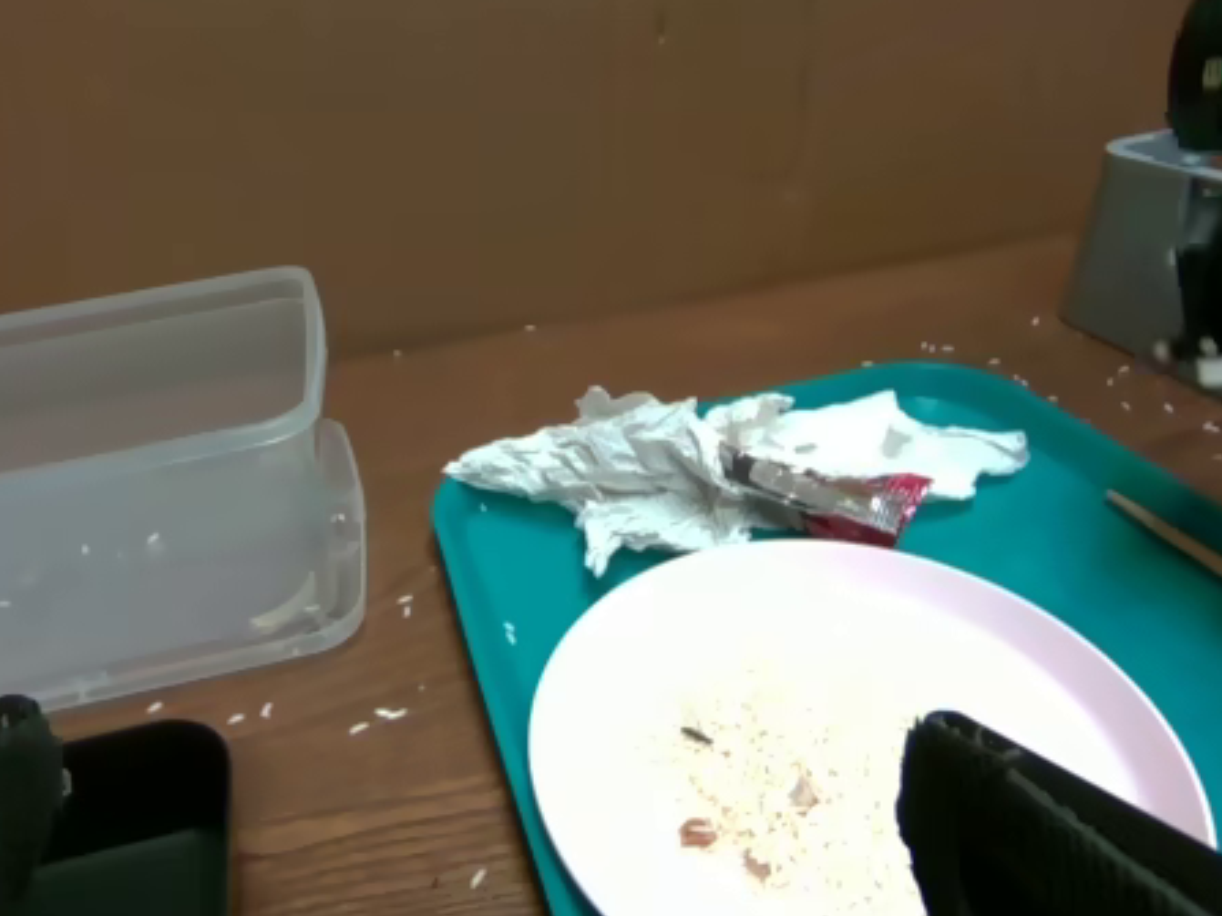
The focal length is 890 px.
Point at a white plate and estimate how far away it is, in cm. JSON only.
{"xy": [900, 616], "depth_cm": 31.8}
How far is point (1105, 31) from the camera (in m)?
0.60
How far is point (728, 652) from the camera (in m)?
0.32
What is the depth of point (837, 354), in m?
0.54
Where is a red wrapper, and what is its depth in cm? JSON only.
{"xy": [857, 509], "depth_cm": 34.1}
